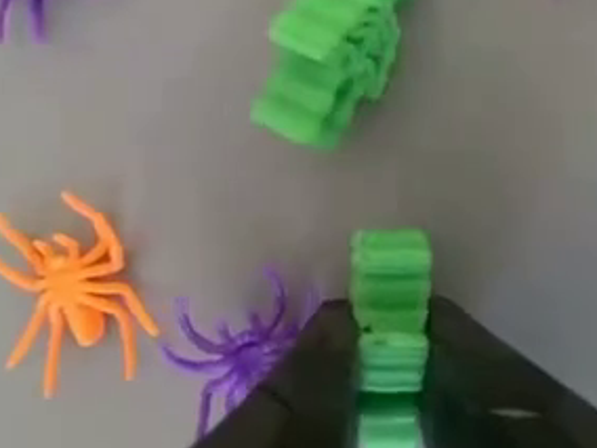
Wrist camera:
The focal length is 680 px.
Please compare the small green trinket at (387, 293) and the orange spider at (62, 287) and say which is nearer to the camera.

small green trinket

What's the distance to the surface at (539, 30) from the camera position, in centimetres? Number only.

9.2

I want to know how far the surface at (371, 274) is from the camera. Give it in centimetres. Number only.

9.6

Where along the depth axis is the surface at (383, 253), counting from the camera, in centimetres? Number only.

9.6

